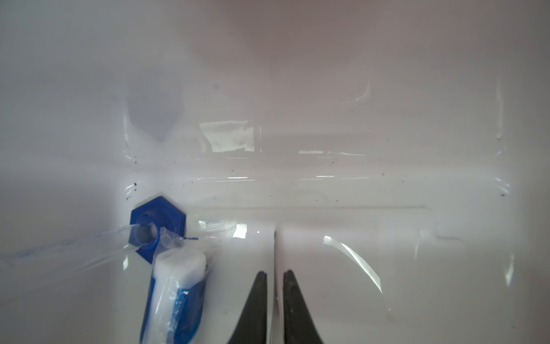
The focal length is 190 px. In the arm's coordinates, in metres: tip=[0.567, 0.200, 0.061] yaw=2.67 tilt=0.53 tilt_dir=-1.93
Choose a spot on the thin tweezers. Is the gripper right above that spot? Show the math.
Thin tweezers: pixel (275, 253)
Where the gripper would land: (274, 253)
Offset right in the image ≈ 0.001 m
Offset up in the image ≈ 0.000 m
Image right, in the arm's axes = (cos(yaw), sin(yaw)) = (cos(2.67), sin(2.67)) = (-0.891, 0.454)
Image up, in the arm's axes = (-sin(yaw), cos(yaw)) = (-0.454, -0.891)
Move = offset right × image right + offset up × image up = 0.001 × (-0.891, 0.454) + 0.000 × (-0.454, -0.891) = (-0.001, 0.000) m
New position = tip + move = (0.567, 0.200) + (-0.001, 0.000) = (0.566, 0.200) m
Distance to move = √((-0.001)² + 0.000²) = 0.001 m
Lined up (within 0.02 m)? 0.001 < 0.02, so yes
